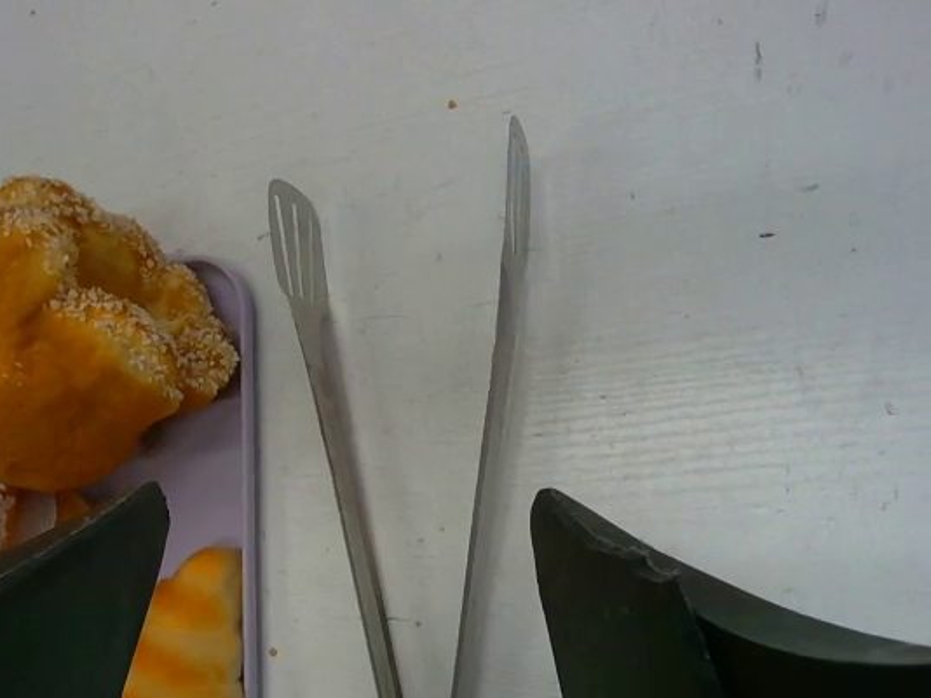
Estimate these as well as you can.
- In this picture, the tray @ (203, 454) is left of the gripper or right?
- Left, no doubt.
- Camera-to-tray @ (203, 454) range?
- About 34.1 cm.
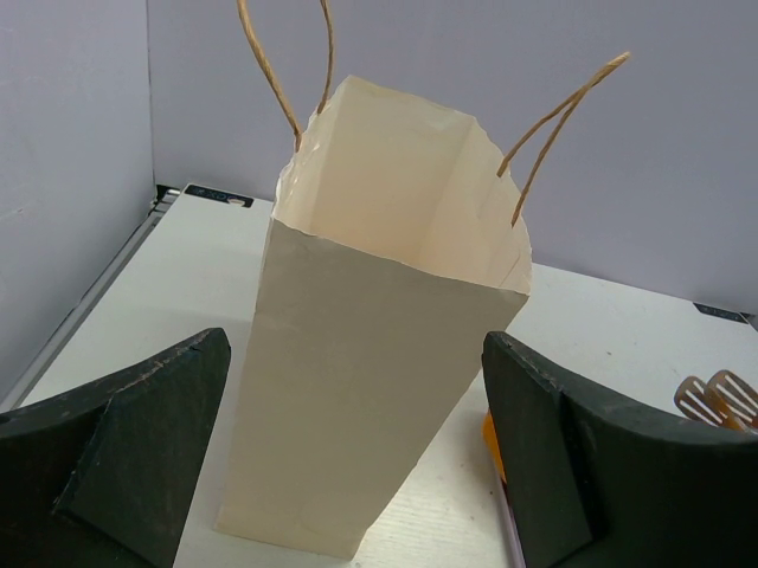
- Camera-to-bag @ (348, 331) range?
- About 22.7 cm.
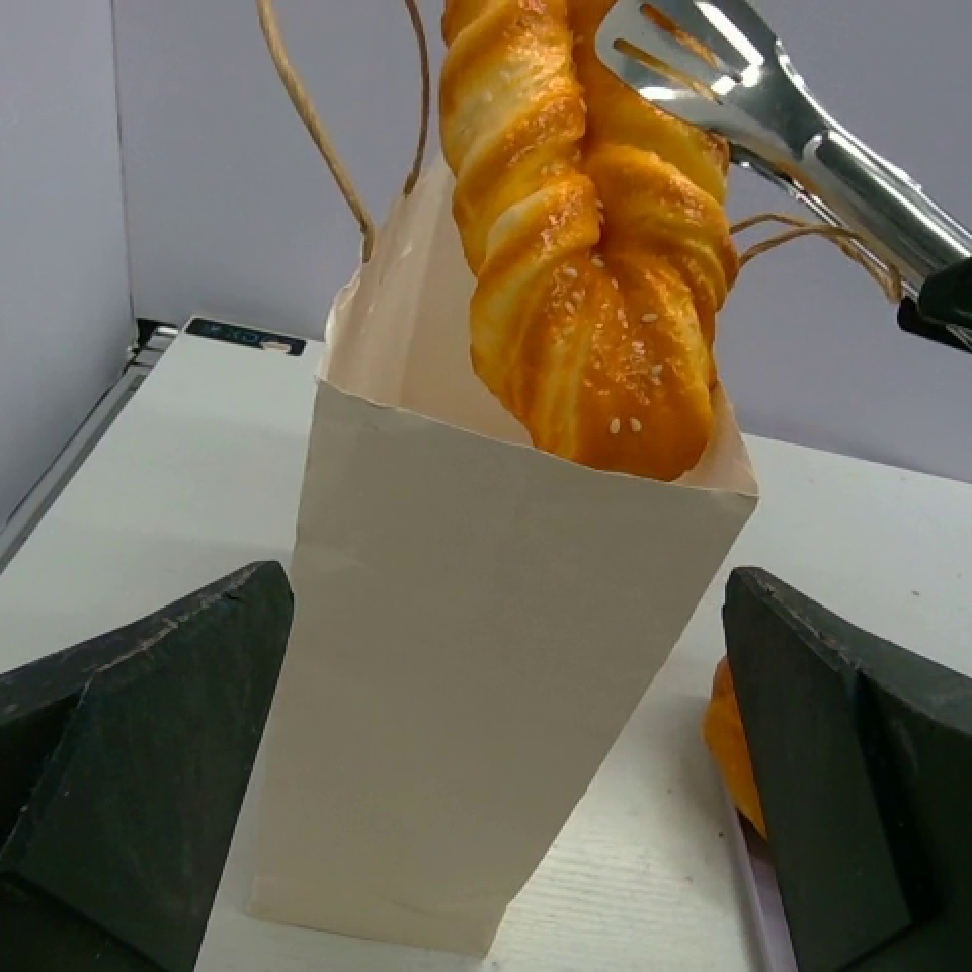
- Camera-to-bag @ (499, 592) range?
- About 23.2 cm.
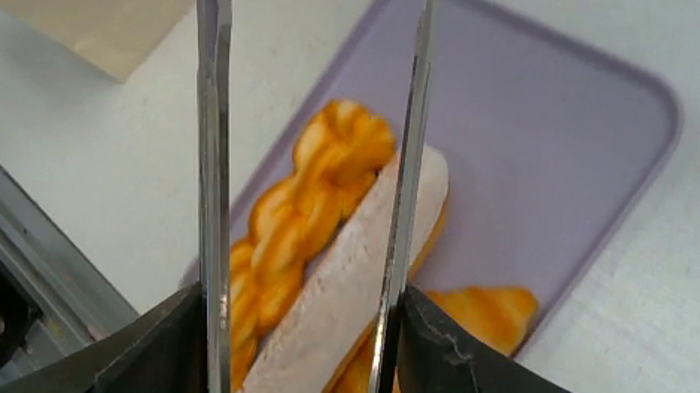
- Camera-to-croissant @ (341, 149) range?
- About 38.7 cm.
